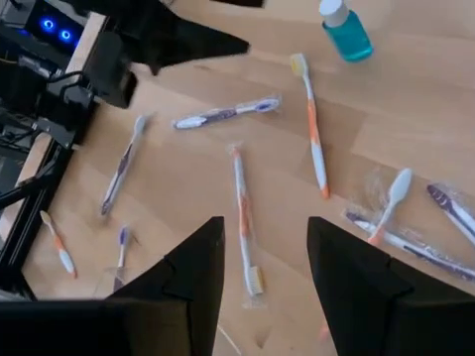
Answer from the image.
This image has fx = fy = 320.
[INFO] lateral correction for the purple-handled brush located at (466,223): right
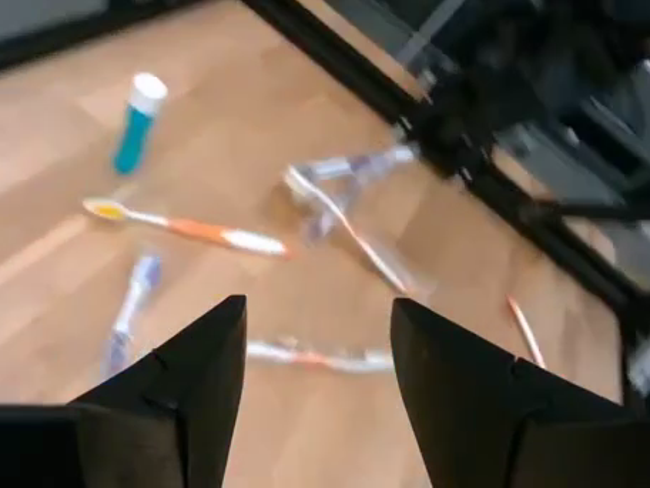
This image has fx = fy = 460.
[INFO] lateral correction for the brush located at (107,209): left
